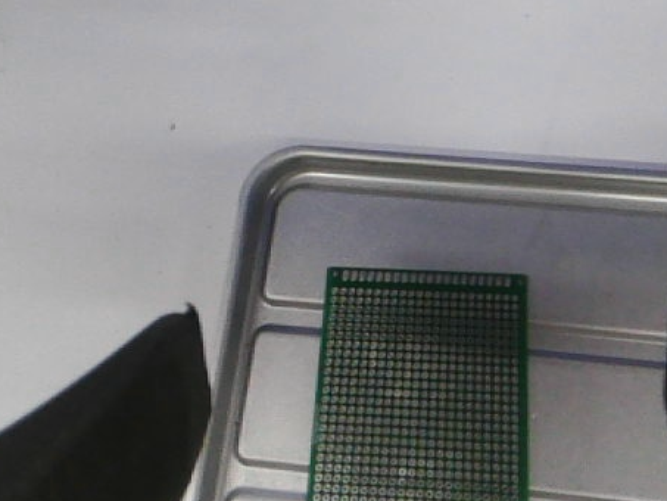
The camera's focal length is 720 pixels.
In this image, is the green perforated circuit board located at <421, 391> less than 0.07 metres from the tips of the fingers? Return a boolean. -> False
